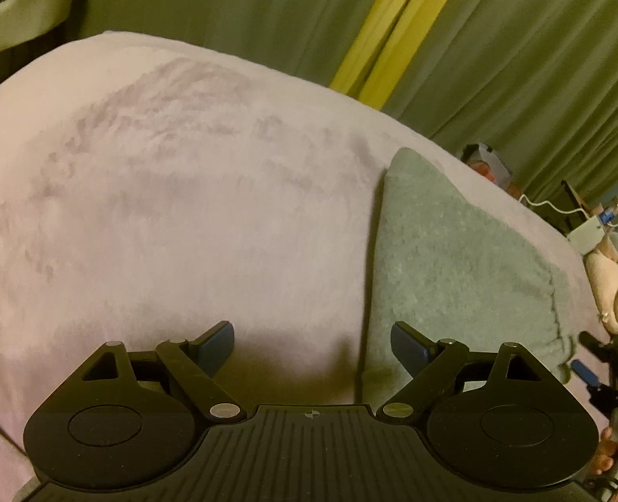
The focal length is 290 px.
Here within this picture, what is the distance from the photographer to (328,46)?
87.3cm

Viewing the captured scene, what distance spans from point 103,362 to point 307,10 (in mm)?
1112

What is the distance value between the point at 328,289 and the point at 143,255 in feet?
0.51

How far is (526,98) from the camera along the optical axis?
0.87 meters

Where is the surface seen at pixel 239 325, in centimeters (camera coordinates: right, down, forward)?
(-5.1, 5.4, 20.6)

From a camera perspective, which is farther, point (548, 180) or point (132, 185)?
point (548, 180)

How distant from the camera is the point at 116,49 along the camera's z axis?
12.78 inches

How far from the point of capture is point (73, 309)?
0.528 ft

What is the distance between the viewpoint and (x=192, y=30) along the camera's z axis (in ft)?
2.68

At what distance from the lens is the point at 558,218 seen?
1042 mm

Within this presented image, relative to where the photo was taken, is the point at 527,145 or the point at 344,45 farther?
the point at 527,145

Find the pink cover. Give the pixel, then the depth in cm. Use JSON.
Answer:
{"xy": [184, 214], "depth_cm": 23.9}

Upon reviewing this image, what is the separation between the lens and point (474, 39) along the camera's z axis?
0.74 m

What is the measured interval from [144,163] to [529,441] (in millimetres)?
324

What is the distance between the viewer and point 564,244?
1.903 ft

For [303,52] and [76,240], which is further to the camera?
[303,52]

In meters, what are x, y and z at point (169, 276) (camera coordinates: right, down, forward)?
(-0.107, 0.019, 0.207)

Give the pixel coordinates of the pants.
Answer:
(459,262)

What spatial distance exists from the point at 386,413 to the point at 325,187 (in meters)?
0.28
